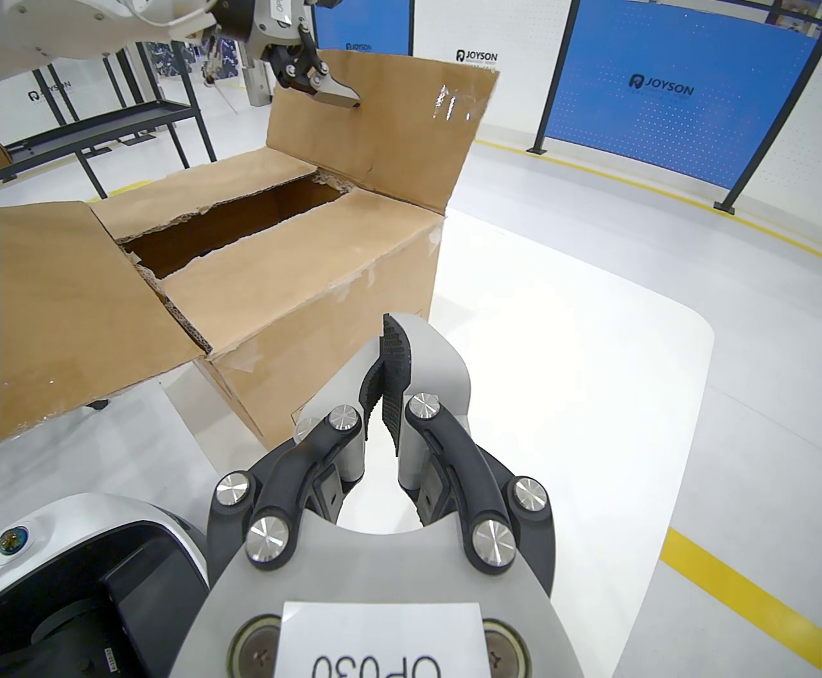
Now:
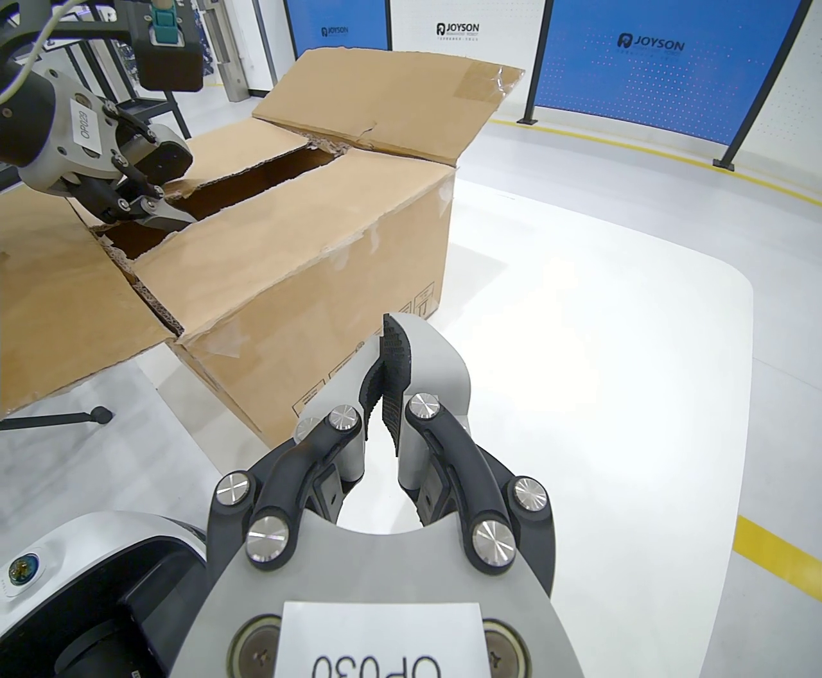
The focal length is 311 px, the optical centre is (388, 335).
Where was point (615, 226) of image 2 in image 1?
[594, 268]
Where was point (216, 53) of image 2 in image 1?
[241, 57]
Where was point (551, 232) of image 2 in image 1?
[534, 268]
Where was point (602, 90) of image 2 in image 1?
[611, 126]
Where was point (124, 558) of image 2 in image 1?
[109, 539]
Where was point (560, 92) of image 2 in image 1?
[571, 125]
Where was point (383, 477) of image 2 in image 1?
hidden
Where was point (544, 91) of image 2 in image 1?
[555, 123]
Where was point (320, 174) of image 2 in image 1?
[328, 212]
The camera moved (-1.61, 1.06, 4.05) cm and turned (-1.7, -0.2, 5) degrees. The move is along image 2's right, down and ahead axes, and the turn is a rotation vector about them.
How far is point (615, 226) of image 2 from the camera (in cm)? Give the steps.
Same point in image 1: (594, 268)
Lens distortion: too large to triangulate
Estimated depth ≈ 44.8 cm
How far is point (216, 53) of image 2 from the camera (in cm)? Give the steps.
Same point in image 1: (241, 57)
Lens distortion: too large to triangulate
Estimated depth ≈ 333.7 cm
